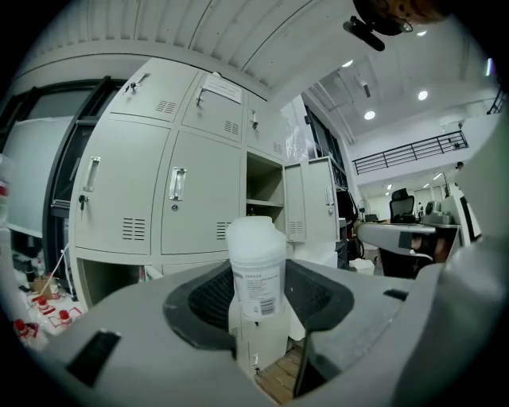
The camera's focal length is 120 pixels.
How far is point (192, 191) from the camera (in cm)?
36.7
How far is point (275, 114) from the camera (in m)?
0.718
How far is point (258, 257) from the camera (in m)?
0.087
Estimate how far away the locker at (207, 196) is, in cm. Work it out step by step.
Physical size ≈ 25.7 cm
Edge pixels: (165, 192), (239, 199)
Size in the image = √((239 - 165)² + (199 - 192)²) = 74 px
Depth = focal length × physical size / size in the image = 120 × 25.7 / 74 = 41.7 cm
